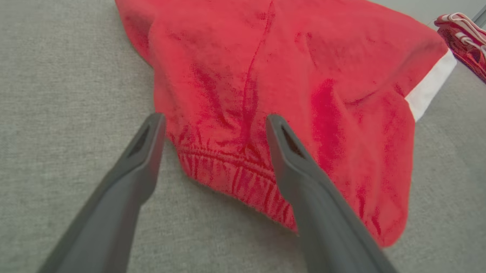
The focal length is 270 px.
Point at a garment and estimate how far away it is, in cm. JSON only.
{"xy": [259, 48], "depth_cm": 15.4}
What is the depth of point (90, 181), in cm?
13.0
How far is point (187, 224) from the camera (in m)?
0.13
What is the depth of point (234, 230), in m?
0.13
